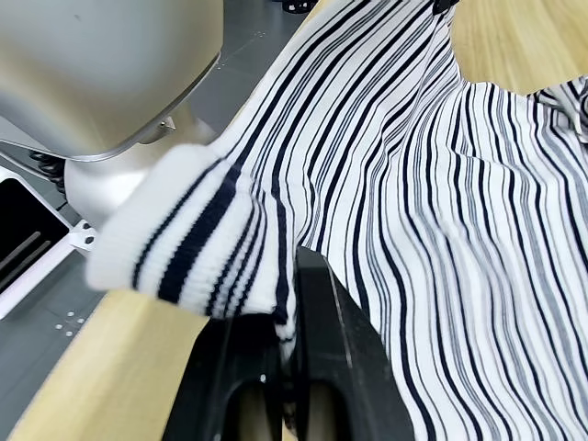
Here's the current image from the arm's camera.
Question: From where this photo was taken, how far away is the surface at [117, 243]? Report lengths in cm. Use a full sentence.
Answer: The distance from the camera to the surface at [117, 243] is 6.2 cm.

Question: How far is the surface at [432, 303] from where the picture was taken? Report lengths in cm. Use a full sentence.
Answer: The distance between the lens and the surface at [432, 303] is 14.3 cm.

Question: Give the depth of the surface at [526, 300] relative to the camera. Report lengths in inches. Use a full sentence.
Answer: Relative to the camera, the surface at [526, 300] sits at a depth of 5.9 in.

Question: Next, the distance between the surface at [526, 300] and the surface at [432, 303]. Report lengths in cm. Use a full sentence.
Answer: As the crow flies, the surface at [526, 300] to the surface at [432, 303] is 5.5 cm.

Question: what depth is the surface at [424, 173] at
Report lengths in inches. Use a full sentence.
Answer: The camera sees the surface at [424, 173] at a depth of 7.3 in.

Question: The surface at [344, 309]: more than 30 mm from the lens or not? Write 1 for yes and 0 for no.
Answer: 1

